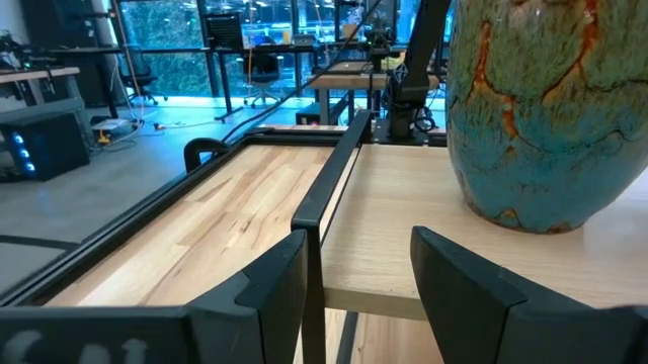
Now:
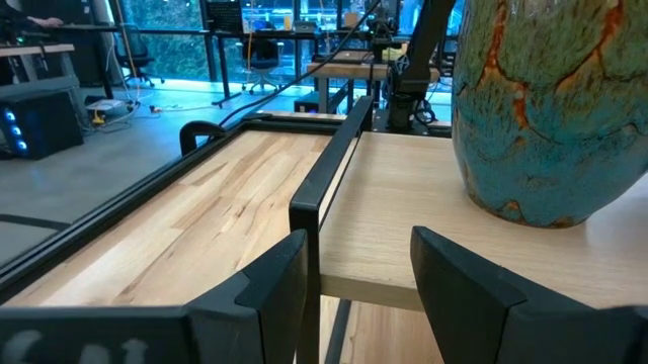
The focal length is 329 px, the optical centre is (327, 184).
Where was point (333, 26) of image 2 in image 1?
[332, 38]
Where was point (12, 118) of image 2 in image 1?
[20, 141]
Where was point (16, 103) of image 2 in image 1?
[24, 127]
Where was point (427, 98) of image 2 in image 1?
[428, 105]
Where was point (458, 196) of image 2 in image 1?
[457, 205]
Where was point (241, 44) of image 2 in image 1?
[242, 60]
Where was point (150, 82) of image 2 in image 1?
[153, 100]
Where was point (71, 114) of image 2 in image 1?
[77, 135]
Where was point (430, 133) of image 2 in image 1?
[431, 142]
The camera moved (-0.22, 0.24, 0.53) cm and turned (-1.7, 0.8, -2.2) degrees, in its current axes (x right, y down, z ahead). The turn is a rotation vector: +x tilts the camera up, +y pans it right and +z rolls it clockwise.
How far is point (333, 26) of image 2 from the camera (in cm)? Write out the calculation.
Same point in image 1: (332, 38)
Lens distortion: small
With the camera's turn undone = (332, 38) rotated by (1.7, -0.8, 2.2) degrees = (333, 26)
Disparity in x = 333 - 333 = 0 px, too small to triangulate
Depth ≈ 387.5 cm
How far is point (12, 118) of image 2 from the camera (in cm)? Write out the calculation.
Same point in image 1: (20, 141)
Lens distortion: small
With the camera's turn undone = (20, 141) rotated by (1.7, -0.8, 2.2) degrees = (12, 118)
Disparity in x = 12 - 12 = 0 px, too small to triangulate
Depth ≈ 273.9 cm
